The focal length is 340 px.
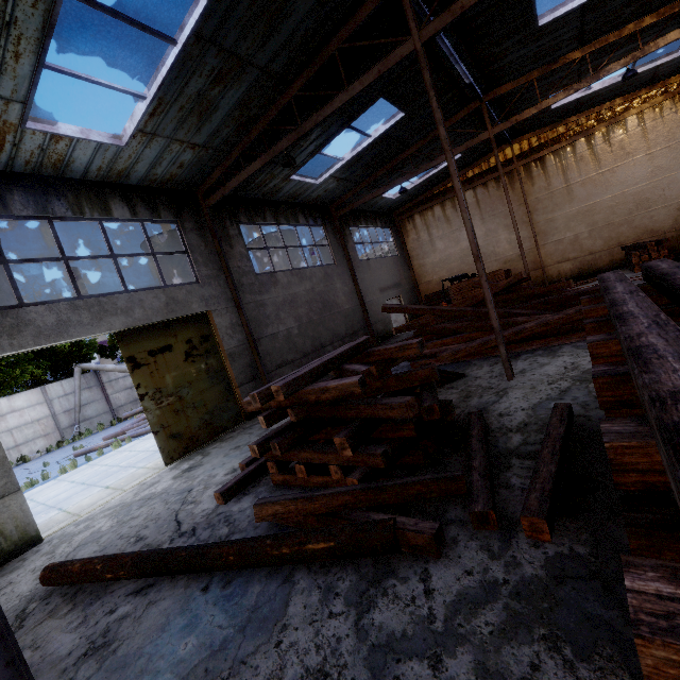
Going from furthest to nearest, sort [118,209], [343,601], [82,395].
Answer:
1. [82,395]
2. [118,209]
3. [343,601]

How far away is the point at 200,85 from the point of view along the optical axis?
7.56 m

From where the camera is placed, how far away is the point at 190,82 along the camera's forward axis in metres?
7.39

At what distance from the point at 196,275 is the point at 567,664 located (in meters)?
11.5

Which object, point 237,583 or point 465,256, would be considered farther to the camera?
point 465,256

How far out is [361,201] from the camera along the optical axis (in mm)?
16922

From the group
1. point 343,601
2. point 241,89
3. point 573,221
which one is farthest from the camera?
point 573,221

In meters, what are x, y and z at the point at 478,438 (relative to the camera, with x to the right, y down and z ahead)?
(2.06, 1.46, 5.05)

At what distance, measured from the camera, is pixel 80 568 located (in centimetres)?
487

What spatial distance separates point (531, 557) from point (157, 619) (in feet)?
13.2

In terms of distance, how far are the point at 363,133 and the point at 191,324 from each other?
9.16 m

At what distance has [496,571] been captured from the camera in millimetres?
3084

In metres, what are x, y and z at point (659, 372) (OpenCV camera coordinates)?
(1.35, 0.14, 1.44)

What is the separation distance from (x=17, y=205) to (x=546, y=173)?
75.7 ft

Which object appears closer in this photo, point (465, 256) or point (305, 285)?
point (305, 285)

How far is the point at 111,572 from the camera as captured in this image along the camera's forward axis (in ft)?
15.3

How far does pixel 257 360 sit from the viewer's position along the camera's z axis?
12.1m

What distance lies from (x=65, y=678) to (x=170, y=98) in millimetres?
9775

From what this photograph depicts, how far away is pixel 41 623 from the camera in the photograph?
174 inches

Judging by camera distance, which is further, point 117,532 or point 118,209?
point 118,209

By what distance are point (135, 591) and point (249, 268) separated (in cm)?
1025

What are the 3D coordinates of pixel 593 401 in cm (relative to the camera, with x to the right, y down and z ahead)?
(411, 99, 551)

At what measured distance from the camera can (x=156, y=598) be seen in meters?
4.17
